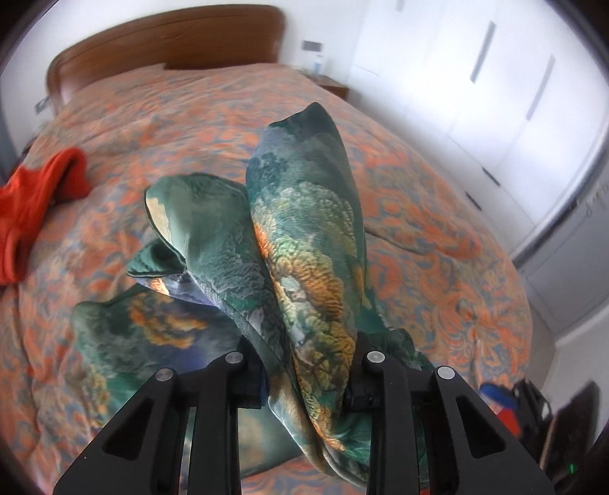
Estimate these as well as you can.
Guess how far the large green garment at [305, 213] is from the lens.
8.4 cm
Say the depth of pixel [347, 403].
6.6 cm
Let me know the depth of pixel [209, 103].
75.0 cm
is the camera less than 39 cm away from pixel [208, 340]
yes
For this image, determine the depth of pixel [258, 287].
8.6 cm
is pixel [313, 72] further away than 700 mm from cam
yes
